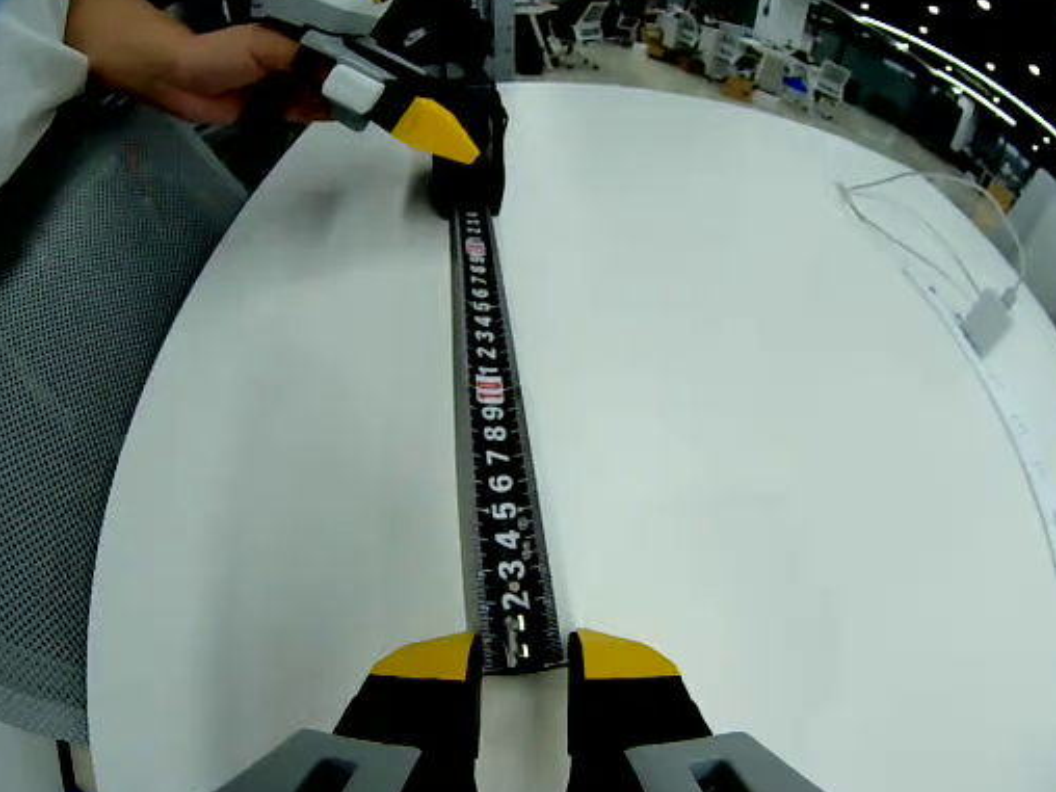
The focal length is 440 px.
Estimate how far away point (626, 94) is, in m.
0.452
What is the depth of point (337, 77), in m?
0.166
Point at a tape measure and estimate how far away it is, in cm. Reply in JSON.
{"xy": [512, 603], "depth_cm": 12.3}
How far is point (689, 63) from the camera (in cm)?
318.5
